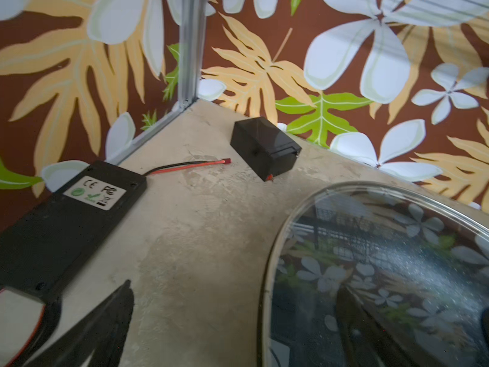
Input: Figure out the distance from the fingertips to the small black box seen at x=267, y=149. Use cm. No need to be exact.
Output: about 24 centimeters
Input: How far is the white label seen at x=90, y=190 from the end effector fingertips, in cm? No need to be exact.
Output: about 21 centimeters
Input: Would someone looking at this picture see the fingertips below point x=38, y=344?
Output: no
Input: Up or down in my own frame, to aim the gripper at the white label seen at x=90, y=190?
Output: down
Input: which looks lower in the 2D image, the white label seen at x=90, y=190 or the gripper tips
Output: the gripper tips
